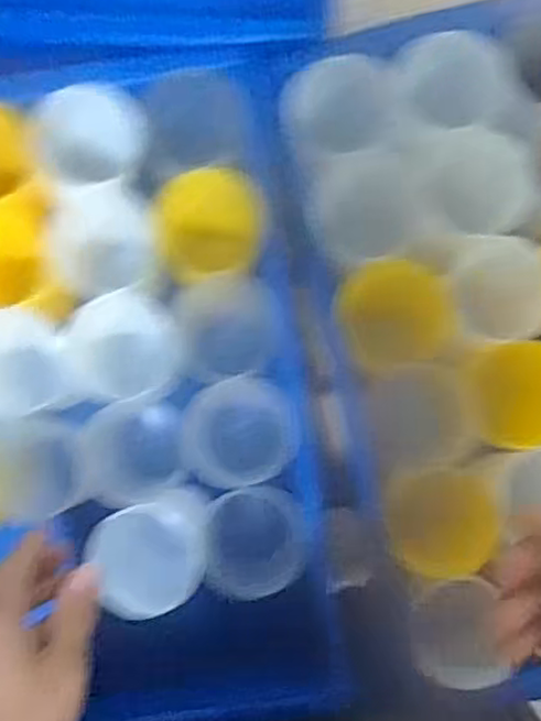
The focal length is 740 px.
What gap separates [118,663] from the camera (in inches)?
16.72

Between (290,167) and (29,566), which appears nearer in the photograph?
(29,566)

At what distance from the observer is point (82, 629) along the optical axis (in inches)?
14.27

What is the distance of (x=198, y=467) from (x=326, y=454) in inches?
3.06

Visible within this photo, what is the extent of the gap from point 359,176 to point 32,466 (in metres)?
0.265

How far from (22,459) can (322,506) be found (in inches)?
7.17

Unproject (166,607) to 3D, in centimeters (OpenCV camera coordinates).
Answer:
(-6.1, 14.5, 42.4)

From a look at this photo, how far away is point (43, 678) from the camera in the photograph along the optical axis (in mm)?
339

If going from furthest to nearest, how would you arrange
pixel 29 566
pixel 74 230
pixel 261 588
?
pixel 74 230 > pixel 261 588 > pixel 29 566

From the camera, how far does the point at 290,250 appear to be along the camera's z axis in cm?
45.5

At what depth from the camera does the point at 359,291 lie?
1.483 feet

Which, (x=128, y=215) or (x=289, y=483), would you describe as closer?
(x=289, y=483)

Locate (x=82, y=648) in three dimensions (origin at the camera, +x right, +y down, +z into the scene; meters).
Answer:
(-0.094, 0.144, 0.358)

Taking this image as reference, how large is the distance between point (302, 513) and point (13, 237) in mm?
244

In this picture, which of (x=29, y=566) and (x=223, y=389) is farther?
(x=223, y=389)

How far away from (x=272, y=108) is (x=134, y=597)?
301 mm

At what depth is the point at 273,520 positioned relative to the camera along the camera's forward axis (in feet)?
1.445

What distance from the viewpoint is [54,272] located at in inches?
18.86

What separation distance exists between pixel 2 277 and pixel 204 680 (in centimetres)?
27.4

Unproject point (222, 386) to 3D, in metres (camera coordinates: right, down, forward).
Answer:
(-0.030, 0.017, 0.457)

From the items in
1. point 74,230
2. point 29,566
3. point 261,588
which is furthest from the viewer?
point 74,230

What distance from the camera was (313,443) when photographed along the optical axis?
445 millimetres

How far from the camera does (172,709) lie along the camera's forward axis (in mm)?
426
